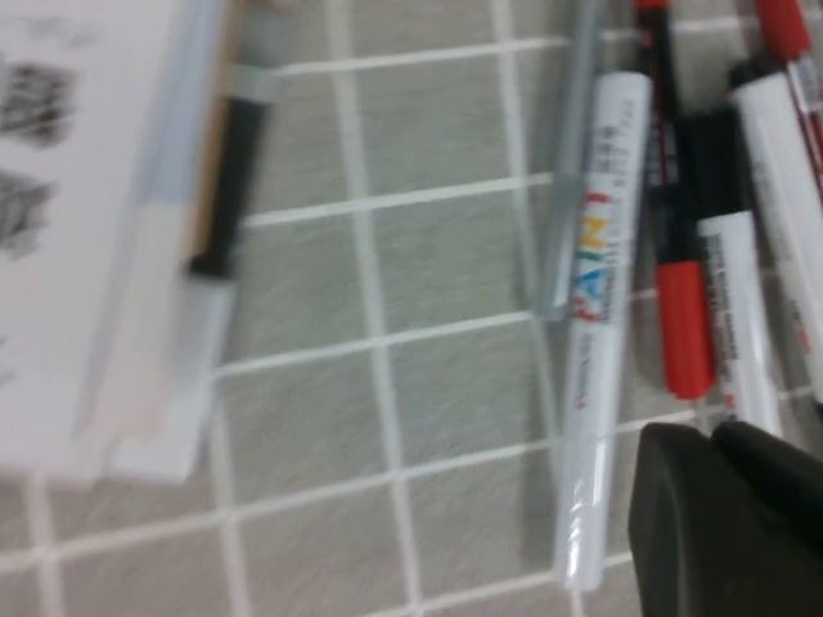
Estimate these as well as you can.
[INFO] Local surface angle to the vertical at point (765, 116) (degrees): 71
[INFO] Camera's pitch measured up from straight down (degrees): 10
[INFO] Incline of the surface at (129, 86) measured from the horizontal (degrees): 3
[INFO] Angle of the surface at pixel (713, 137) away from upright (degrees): 83
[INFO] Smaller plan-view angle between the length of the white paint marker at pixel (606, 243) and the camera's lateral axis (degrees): 84
